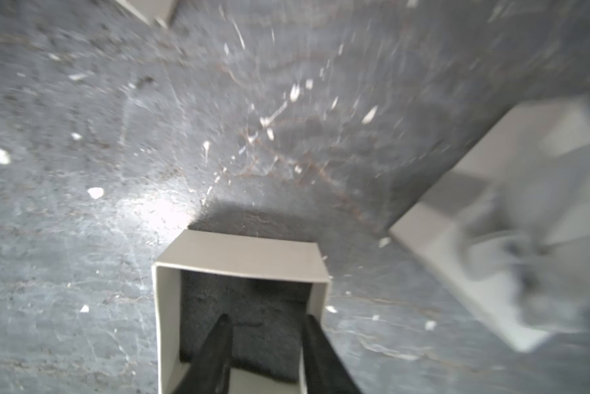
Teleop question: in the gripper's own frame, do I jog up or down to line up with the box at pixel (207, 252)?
Up.

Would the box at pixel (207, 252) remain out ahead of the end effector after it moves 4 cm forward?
No.

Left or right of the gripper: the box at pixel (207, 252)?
Left.

